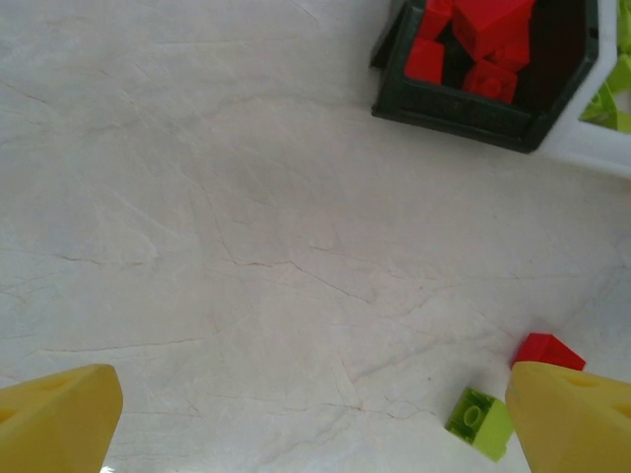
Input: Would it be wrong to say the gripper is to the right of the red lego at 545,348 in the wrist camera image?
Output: yes
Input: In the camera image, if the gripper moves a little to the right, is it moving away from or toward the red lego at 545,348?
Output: toward
